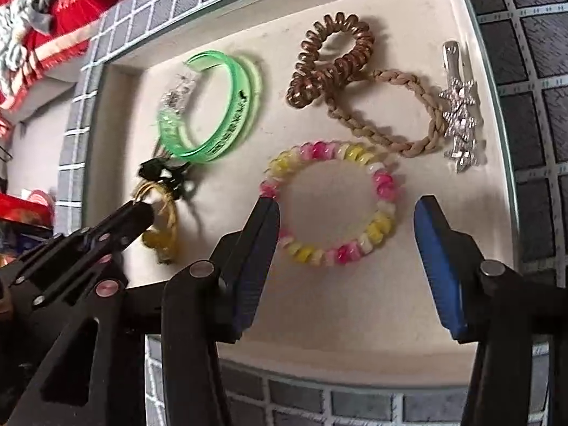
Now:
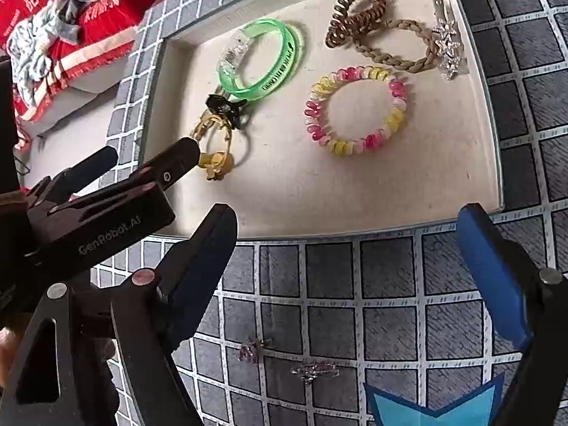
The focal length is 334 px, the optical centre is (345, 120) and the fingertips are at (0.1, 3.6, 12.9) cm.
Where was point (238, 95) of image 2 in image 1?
[181, 156]
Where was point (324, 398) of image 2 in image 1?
out of view
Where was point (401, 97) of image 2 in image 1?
[389, 198]
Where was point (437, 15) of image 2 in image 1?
[448, 70]
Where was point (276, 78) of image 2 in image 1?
[224, 141]
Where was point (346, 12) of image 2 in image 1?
[317, 52]
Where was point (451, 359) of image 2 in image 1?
out of view
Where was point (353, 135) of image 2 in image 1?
[321, 241]
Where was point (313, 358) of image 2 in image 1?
out of view
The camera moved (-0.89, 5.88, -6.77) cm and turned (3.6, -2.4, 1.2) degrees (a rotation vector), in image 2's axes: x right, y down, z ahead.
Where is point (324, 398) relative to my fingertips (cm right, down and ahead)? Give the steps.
In image 1: out of view, so can't triangulate
Estimated depth ≈ 16.8 cm
Right of the camera ≈ -1.4 cm
Down from the camera ≈ 18.9 cm
Offset = (right, down, depth) - fingertips = (-1.4, 18.9, 16.8) - (0.1, 3.6, 12.9) = (-1.5, 15.3, 3.9) cm
Between the fingers? no
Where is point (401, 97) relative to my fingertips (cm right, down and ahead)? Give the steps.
In image 1: (389, 198)
Lens distortion: small
With the camera's turn undone = (389, 198) rotated by (-3.6, 2.4, -1.2) degrees = (406, 220)
Parallax in y = 220 - 97 = 123 px
Pixels from centre = 220 - 120 = 100 px
Depth = (focal length · move down - pixels from centre · move ahead) / parallax = (334 · 5.88 - 100 · (-6.77)) / 123 = (1963.92 - (-677)) / 123 = 2640.92 / 123 = 21.5 cm
Right of the camera = (x - centre x) · depth / focal length = (401 - 345) · 21.5 / 334 = 3.6 cm
Down from the camera = (y - centre y) · depth / focal length = (97 - 120) · 21.5 / 334 = -1.5 cm
Offset = (right, down, depth) - fingertips = (3.6, -1.5, 21.5) - (0.1, 3.6, 12.9) = (3.5, -5.1, 8.6) cm
Between the fingers? no
